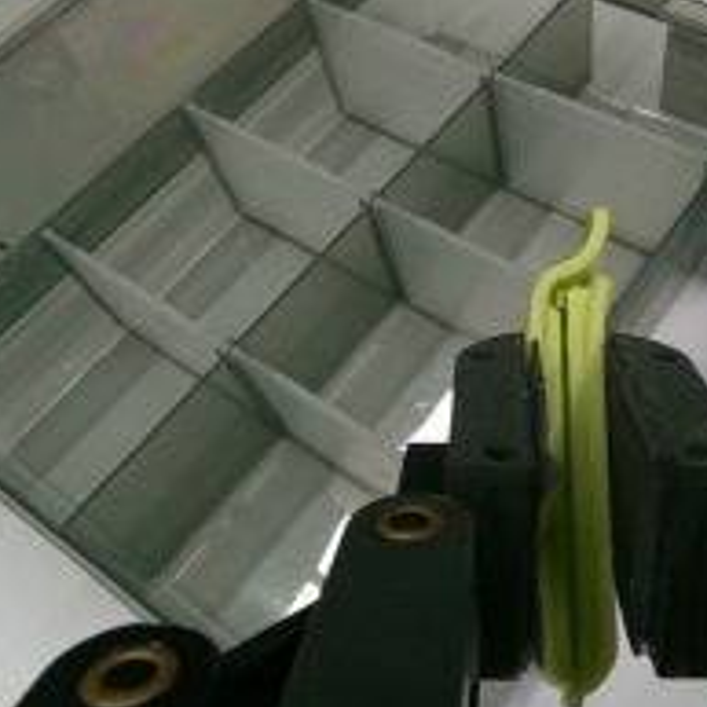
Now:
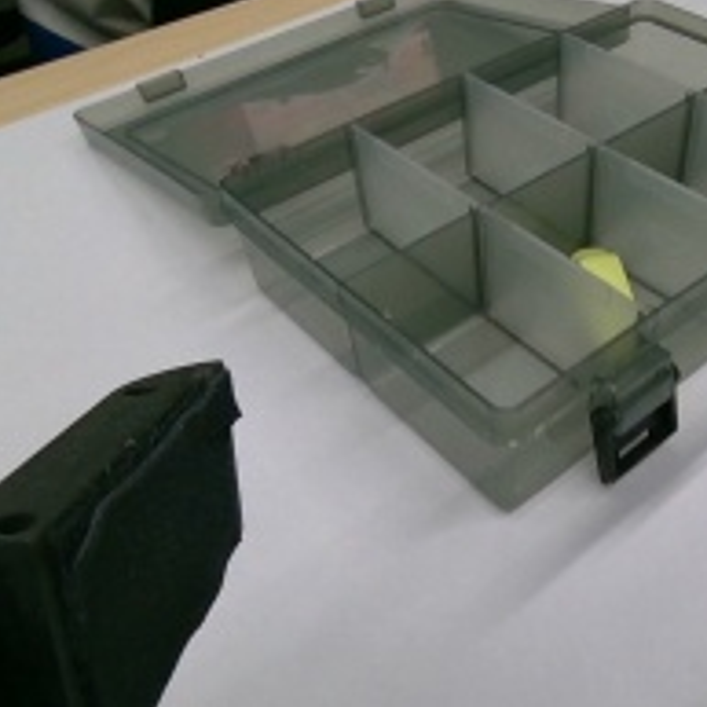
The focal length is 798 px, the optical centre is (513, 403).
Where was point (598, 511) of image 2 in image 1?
hidden
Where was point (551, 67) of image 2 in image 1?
[309, 43]
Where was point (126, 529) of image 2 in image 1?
on the gripper
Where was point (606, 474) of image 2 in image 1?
hidden
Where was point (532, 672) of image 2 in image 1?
out of view
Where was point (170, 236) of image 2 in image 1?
out of view
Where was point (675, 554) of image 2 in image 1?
out of view
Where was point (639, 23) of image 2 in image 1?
out of view
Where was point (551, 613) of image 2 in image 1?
out of view
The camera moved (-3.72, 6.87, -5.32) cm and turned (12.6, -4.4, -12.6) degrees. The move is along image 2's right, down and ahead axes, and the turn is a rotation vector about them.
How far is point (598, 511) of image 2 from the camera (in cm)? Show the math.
Match in image 1: hidden, so can't triangulate
Estimated depth ≈ 20.4 cm
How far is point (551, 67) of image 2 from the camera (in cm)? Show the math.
Match in image 1: (309, 43)
Lens distortion: small
With the camera's turn undone = (309, 43) rotated by (-12.6, 4.4, 12.6) degrees = (443, 214)
Parallax in y = 214 − 67 = 147 px
Pixels from centre = 214 − 403 = -189 px
Depth = (focal length × move down − pixels from centre × move ahead) ÷ parallax = (798 × 6.87 − (-189) × (-5.32)) ÷ 147 = (5482.26 − 1005.48) ÷ 147 = 4476.78 ÷ 147 = 30.5 cm
